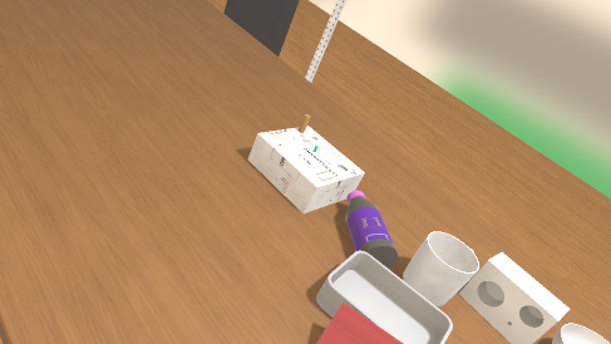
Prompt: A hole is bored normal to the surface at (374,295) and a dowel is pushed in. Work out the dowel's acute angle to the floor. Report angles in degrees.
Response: 89°

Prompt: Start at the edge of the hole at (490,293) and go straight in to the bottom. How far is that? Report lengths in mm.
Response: 29 mm

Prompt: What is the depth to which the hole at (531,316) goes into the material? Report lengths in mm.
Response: 34 mm

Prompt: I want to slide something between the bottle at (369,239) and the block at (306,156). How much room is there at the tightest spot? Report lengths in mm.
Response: 13 mm

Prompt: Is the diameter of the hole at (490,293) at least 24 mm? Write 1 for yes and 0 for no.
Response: 1

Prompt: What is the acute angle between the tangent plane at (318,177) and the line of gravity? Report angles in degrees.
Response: 89°

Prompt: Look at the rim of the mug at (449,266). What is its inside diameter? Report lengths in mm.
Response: 76 mm

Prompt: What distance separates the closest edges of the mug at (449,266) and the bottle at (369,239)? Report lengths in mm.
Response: 26 mm

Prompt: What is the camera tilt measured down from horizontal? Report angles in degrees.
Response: 30°

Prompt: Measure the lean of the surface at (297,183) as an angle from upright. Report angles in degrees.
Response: 0°

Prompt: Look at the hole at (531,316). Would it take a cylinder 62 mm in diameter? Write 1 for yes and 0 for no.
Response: 0

